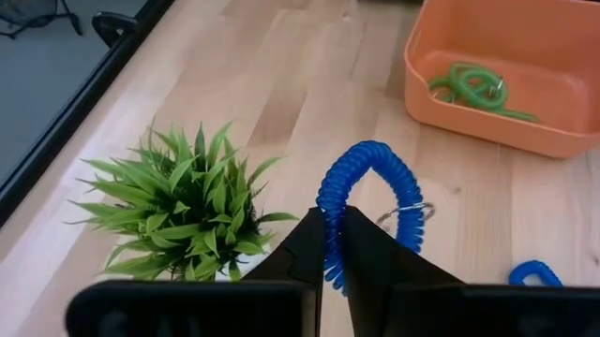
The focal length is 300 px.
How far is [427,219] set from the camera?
0.956 feet

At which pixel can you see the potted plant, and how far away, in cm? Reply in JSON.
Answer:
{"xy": [183, 202], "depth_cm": 17.9}

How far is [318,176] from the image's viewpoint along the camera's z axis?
0.330 meters

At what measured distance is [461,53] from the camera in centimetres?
37.8

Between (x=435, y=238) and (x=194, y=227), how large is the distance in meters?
0.216

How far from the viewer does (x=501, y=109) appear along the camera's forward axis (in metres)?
0.327

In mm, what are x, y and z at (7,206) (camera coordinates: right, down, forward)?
(-346, 40, 354)

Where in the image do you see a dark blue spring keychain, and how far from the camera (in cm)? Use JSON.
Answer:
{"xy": [361, 198], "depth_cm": 31.0}

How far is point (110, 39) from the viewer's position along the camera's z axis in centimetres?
50.2

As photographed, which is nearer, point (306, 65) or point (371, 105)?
point (371, 105)

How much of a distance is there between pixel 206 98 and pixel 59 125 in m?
0.195

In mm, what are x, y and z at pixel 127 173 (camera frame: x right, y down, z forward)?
(-104, 1, 178)

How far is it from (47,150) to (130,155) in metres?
0.111

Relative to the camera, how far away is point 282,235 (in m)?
0.303

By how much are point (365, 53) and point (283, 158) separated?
0.194 metres

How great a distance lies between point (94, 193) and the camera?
0.356m

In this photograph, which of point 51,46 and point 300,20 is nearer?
point 300,20

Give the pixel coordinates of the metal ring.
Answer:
(407, 208)

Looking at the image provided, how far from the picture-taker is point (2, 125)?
1564mm
